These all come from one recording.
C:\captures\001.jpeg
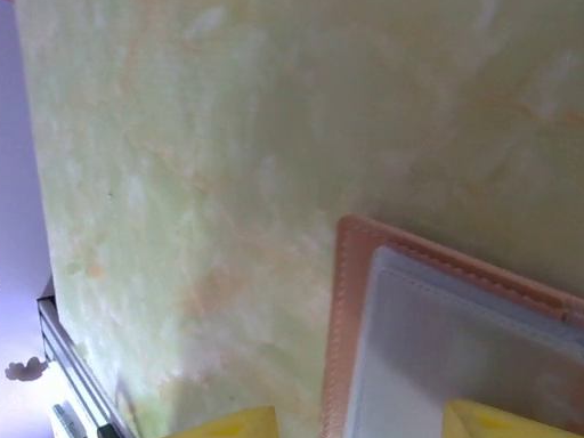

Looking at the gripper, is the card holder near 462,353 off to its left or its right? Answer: right
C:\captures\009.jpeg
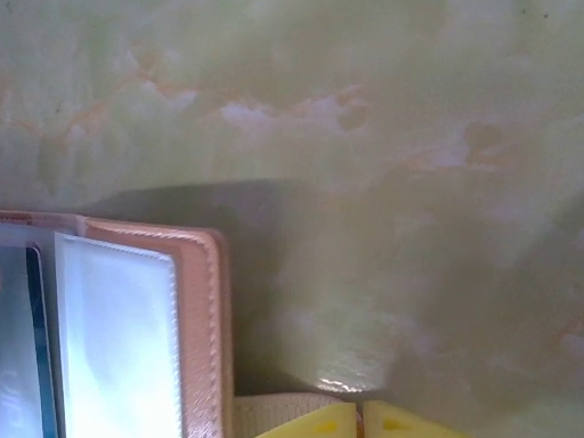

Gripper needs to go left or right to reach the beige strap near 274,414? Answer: left
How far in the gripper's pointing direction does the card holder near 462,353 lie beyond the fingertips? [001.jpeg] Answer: approximately 0.9cm
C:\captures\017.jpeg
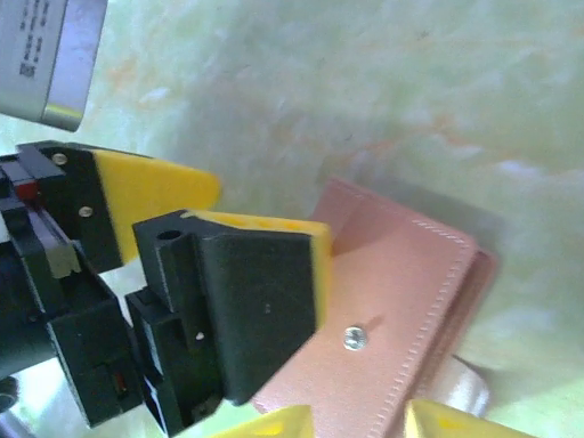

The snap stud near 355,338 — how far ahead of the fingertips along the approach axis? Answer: approximately 7.4cm
